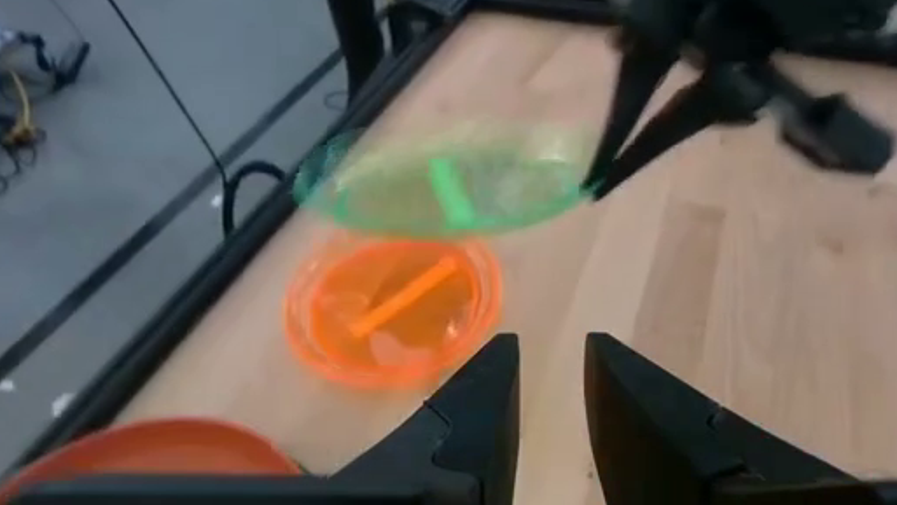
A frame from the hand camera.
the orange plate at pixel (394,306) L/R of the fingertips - left
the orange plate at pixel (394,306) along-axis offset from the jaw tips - 29.3 cm
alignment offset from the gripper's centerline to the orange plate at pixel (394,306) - left by 9.0 cm, down by 11.5 cm
